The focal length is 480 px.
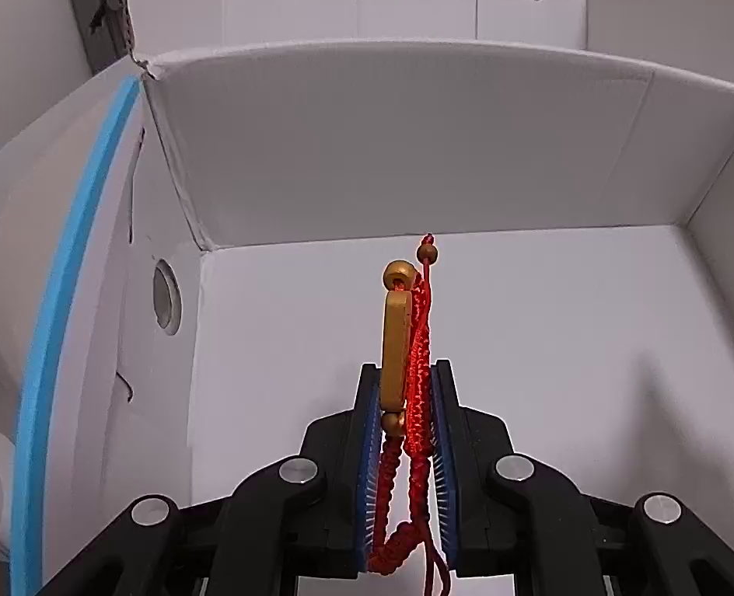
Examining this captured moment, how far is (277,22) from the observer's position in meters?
0.351

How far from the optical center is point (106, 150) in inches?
5.37

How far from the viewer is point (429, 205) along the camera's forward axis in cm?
25.3

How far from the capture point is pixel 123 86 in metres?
0.154

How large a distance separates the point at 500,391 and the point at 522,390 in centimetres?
1.1

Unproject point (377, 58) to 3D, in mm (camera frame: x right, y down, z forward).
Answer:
(3, -96, 176)

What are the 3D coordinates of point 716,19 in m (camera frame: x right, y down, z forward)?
(0.231, -0.183, 0.214)

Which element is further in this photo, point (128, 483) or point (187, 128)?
point (187, 128)

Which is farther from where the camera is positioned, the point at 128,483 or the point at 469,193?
the point at 469,193

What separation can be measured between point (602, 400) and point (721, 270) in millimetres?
140

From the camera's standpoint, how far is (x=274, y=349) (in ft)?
0.758

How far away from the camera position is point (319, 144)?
0.690 feet

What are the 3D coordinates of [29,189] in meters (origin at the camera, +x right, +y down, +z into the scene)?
(-0.264, -0.078, 0.297)

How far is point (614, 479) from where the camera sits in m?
0.194

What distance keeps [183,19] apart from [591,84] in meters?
0.219

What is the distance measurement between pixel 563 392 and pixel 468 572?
174 millimetres

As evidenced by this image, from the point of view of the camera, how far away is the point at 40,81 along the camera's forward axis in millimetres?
627

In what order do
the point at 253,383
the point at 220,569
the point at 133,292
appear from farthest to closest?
the point at 253,383 > the point at 133,292 > the point at 220,569

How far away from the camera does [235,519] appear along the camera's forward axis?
6.5cm

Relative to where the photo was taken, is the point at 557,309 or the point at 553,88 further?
the point at 557,309

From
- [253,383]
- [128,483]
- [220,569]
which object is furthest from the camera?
[253,383]

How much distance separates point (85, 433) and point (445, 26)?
404 millimetres

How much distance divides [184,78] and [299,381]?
144 millimetres
